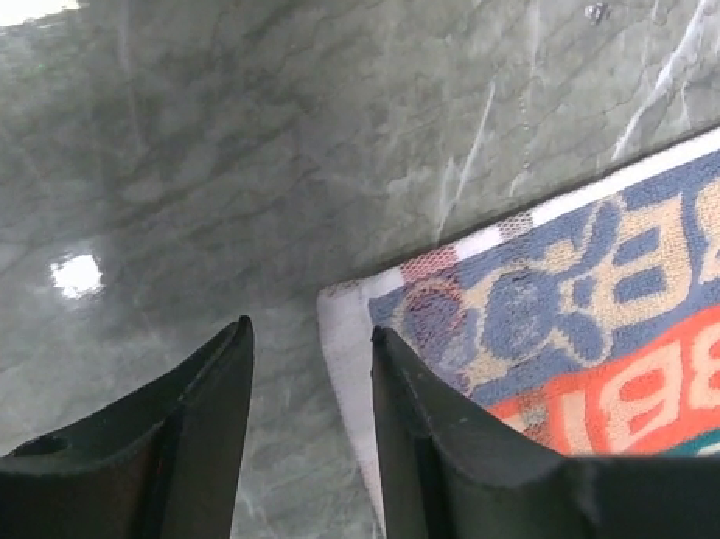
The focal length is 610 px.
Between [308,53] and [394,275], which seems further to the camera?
[394,275]

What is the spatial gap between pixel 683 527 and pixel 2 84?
142 millimetres

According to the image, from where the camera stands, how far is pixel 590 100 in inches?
6.81

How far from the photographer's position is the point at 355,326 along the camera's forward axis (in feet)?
0.589

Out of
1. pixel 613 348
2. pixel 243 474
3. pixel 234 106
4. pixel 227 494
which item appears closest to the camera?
pixel 227 494

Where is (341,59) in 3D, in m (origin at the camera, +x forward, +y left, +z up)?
(0.147, 0.005, 0.051)

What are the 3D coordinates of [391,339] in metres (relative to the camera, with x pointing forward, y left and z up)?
(0.132, -0.007, -0.015)

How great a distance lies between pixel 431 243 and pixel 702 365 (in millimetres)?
126

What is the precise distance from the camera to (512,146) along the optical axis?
0.562 ft

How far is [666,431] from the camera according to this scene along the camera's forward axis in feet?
0.788

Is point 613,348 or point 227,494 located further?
point 613,348

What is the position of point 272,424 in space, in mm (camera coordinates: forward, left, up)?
(185, 27, -47)

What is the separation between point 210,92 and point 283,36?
2.1 centimetres

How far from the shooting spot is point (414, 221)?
6.77 inches

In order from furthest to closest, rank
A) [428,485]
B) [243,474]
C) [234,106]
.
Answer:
[243,474] > [234,106] > [428,485]

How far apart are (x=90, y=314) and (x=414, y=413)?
99 millimetres

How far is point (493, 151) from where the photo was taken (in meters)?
0.170

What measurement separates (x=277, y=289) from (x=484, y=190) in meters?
0.065

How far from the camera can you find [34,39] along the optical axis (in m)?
0.124

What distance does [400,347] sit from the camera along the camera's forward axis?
0.127 meters

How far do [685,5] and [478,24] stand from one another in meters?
0.063

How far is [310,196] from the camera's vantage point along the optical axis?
15.9 cm

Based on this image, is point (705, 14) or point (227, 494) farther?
point (705, 14)
